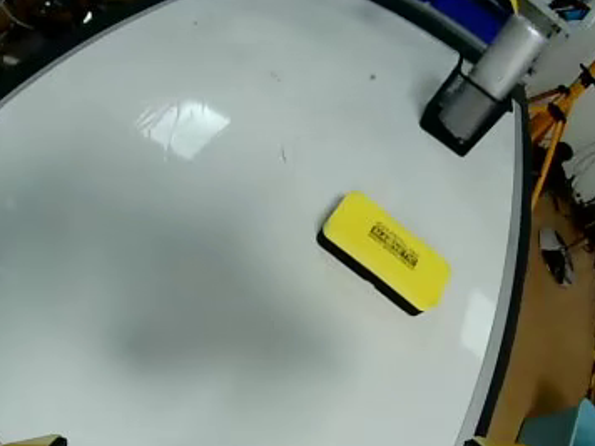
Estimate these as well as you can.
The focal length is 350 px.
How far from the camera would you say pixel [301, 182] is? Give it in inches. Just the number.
12.3
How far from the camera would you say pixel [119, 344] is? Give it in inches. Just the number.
8.0
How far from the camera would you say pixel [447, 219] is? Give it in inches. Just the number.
13.6
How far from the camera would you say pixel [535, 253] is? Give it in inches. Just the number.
63.3
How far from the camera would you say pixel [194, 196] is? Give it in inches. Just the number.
10.9
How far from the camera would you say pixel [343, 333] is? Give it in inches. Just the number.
9.9
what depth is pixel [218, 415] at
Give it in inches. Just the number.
7.8
